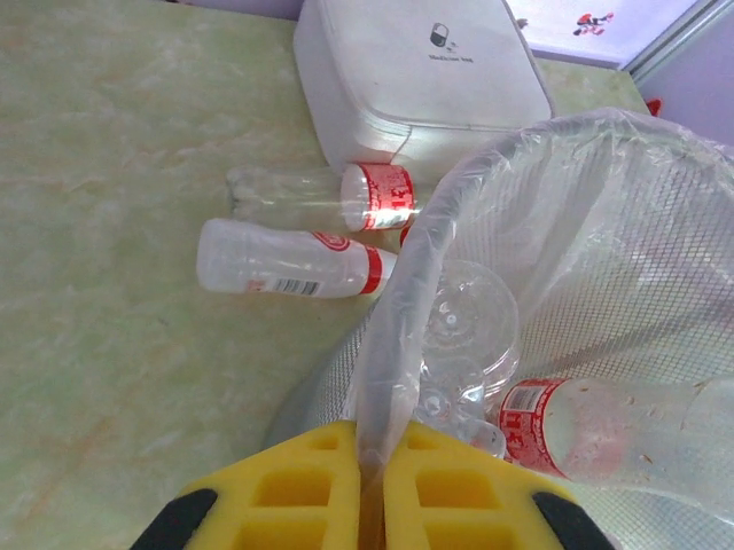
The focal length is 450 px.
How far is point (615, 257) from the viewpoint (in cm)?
19.0

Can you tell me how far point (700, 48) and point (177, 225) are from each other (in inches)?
34.02

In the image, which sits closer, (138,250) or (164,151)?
(138,250)

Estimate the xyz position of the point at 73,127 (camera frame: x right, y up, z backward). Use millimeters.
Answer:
(-248, 124, -377)

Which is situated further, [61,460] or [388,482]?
[61,460]

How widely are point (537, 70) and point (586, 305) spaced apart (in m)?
0.407

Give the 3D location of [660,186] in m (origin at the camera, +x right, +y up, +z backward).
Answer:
(0.111, 0.034, -0.169)

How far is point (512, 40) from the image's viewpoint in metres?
0.514

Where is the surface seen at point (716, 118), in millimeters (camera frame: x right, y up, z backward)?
(569, 255, -728)

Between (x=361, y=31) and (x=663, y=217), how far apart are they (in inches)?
13.58

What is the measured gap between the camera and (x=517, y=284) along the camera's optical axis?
20.0 cm

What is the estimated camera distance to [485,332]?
0.650 ft

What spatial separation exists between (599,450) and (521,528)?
0.170m

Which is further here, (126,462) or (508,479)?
(126,462)

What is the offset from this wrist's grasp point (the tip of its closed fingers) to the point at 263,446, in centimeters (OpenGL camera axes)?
(-7.9, -9.9, -24.0)

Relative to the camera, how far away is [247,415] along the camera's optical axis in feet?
1.126

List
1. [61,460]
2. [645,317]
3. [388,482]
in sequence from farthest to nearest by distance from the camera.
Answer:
[61,460], [645,317], [388,482]

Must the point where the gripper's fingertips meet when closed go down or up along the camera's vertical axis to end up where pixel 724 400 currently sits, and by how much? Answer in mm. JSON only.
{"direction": "down", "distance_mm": 19}

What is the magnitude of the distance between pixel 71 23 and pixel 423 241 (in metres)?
0.473

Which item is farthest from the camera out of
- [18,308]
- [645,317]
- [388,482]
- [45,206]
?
[45,206]

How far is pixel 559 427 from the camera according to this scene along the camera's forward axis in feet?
0.682

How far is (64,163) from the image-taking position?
1.191 ft

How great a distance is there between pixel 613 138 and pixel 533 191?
3.2 cm

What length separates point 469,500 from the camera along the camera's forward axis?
0.233 feet

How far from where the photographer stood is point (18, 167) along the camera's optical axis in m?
0.348

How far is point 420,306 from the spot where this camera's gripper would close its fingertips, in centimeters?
2.5

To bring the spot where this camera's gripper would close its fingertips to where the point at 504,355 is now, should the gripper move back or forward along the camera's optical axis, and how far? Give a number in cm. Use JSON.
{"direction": "forward", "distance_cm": 11.2}
